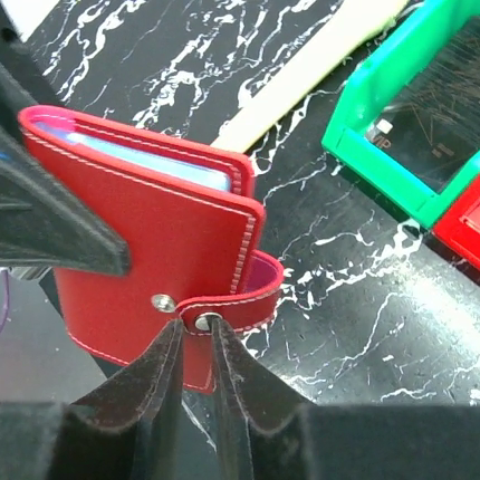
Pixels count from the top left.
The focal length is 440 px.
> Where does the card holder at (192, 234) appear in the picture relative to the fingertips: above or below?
The card holder at (192, 234) appears above the fingertips in the picture.
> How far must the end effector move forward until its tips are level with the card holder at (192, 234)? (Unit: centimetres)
The card holder at (192, 234) is 0.9 cm ahead.
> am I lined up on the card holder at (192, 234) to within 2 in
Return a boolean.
true
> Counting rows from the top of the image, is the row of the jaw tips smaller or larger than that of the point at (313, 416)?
The row number is smaller for the jaw tips.
